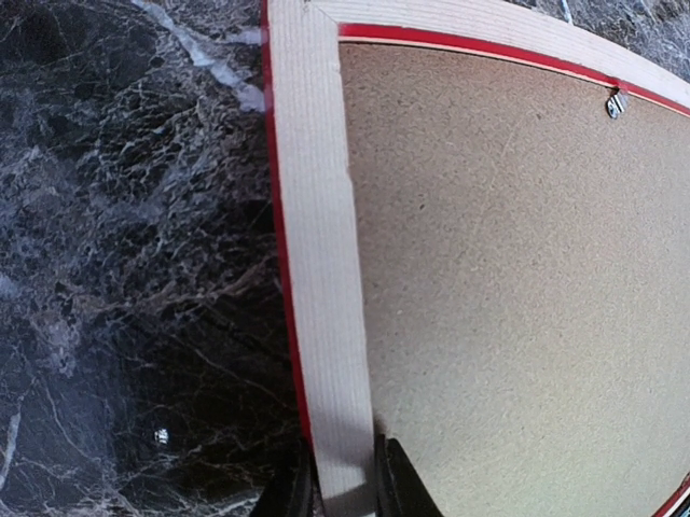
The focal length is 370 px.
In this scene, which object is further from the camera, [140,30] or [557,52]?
[557,52]

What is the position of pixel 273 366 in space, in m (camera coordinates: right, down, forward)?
(-0.017, 0.029, 0.096)

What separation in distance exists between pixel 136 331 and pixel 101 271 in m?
0.02

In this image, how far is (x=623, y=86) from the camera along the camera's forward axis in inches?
4.41

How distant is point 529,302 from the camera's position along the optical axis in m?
0.11

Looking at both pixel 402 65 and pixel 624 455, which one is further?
pixel 624 455

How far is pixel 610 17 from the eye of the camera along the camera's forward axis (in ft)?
0.41

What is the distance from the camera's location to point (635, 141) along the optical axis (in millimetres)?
118

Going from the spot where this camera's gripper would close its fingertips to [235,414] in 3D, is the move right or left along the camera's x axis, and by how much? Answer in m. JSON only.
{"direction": "left", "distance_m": 0.030}

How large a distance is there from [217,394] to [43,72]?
10.4cm

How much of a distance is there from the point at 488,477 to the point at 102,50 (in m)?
0.18

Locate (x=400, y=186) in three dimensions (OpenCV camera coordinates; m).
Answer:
(0.017, -0.019, 0.093)

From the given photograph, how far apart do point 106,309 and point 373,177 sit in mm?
78

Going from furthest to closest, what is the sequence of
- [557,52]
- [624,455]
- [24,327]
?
[624,455], [557,52], [24,327]

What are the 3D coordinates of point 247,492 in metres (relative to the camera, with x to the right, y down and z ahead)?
(-0.027, 0.072, 0.097)

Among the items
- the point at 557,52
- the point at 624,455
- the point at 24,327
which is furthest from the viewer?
the point at 624,455

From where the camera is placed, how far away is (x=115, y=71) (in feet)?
0.26

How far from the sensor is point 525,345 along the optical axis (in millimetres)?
106

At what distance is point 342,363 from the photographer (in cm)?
8.3

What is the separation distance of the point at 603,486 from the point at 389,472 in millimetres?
156

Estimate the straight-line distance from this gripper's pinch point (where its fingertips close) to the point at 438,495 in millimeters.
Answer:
44

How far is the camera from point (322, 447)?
83 mm

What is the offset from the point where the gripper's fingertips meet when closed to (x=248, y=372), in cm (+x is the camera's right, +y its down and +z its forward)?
(-2.6, -2.4, 0.2)

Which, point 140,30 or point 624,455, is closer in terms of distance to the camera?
point 140,30

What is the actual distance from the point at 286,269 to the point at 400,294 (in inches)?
1.23

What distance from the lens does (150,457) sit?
8.9 cm

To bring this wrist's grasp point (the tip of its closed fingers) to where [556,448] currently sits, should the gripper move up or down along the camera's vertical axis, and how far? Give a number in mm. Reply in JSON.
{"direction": "down", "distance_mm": 21}
